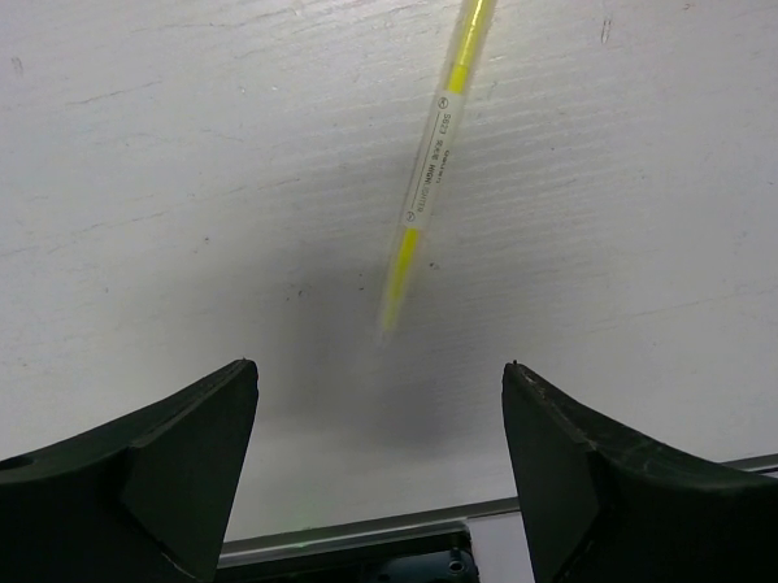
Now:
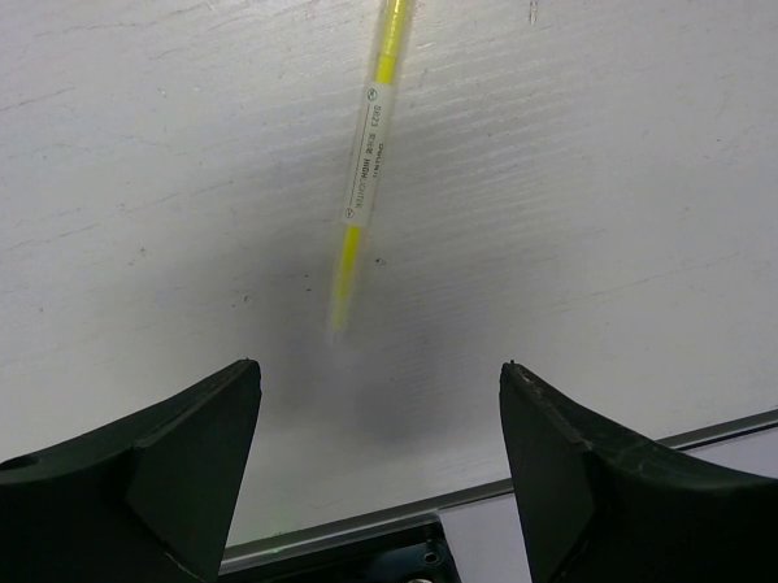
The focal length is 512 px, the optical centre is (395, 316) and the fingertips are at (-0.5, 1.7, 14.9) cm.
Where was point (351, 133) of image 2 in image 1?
[418, 139]
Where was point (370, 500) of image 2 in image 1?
[398, 503]
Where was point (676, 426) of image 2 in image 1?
[720, 454]
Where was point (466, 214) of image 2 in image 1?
[523, 225]
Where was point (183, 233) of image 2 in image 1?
[247, 225]
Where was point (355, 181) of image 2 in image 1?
[418, 185]
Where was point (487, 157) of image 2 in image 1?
[548, 170]
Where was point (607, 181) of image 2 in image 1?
[665, 200]
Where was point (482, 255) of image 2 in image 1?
[535, 266]
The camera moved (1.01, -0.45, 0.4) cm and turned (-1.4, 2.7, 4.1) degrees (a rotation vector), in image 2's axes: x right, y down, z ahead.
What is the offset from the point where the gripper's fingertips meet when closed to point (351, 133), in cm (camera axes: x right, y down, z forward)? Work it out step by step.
Match in image 1: (418, 139)
Lens distortion: small
Without the rotation = (418, 139) rotated by (1.4, -2.7, -4.1) degrees = (381, 125)
Parallax in x = 381 - 351 = 30 px
Pixels from centre = 381 - 395 = -14 px
Depth = (focal length * move right - pixels from centre * move ahead) / parallax = (512 * 1.01 - (-14) * 0.4) / 30 = (517.12 - (-5.6)) / 30 = 522.72 / 30 = 17.4 cm
Right of the camera = (x - centre x) * depth / focal length = (351 - 395) * 17.4 / 512 = -1.5 cm
Down from the camera = (y - centre y) * depth / focal length = (133 - 316) * 17.4 / 512 = -6.2 cm
From the fingertips = (right, down, depth) - fingertips = (-1.5, -6.2, 17.4) - (-0.5, 1.7, 14.9) = (-1.0, -7.9, 2.5) cm
Would closing now pinch that exact spot? no
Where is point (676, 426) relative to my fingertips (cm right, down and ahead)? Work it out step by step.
Match in image 1: (720, 454)
Lens distortion: small, but there's too little parallax to triangulate reliably
Depth by eye ≈ 25.3 cm
Right of the camera = (x - centre x) * depth / focal length = (676 - 395) * 25.3 / 512 = 13.9 cm
Down from the camera = (y - centre y) * depth / focal length = (426 - 316) * 25.3 / 512 = 5.4 cm
From the fingertips = (right, down, depth) - fingertips = (13.9, 5.4, 25.3) - (-0.5, 1.7, 14.9) = (14.4, 3.7, 10.4) cm
Would closing now pinch that exact spot? no
